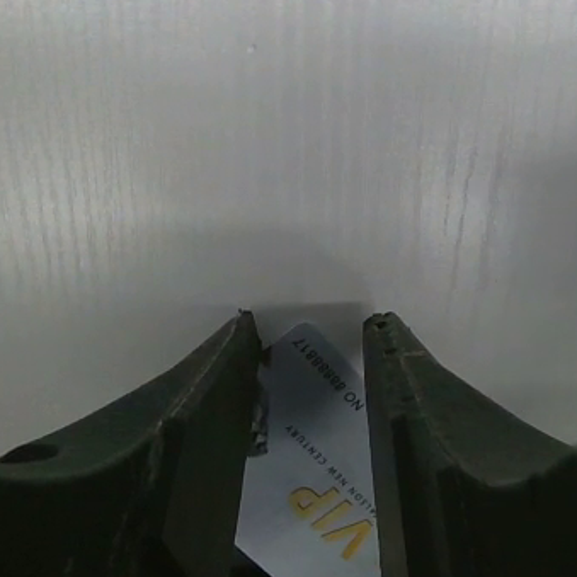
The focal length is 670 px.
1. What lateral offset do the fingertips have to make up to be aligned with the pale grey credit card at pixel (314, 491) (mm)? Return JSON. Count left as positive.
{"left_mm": -1}
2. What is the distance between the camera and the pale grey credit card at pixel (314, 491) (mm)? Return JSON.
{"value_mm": 167}
